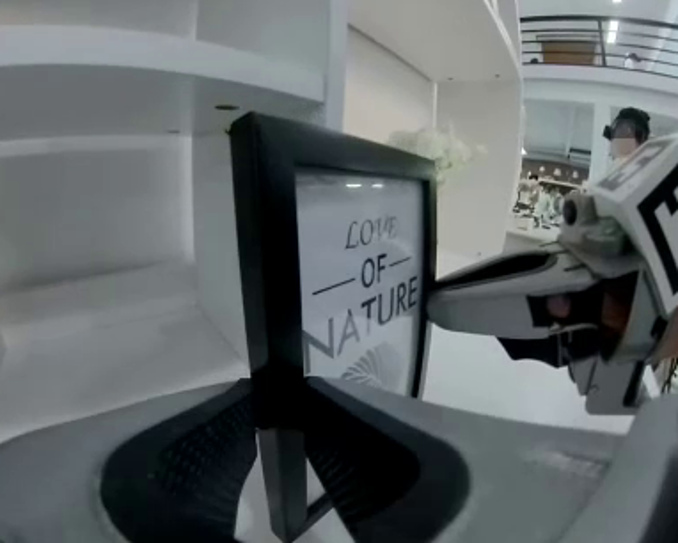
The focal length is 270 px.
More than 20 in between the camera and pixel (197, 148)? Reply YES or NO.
NO
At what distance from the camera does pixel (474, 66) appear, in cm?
about 52.8 cm
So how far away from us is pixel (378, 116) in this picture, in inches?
about 21.3 in
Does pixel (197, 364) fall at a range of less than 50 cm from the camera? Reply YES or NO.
YES
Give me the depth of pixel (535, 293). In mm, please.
about 135 mm
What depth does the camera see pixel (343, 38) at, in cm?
about 12.1 cm
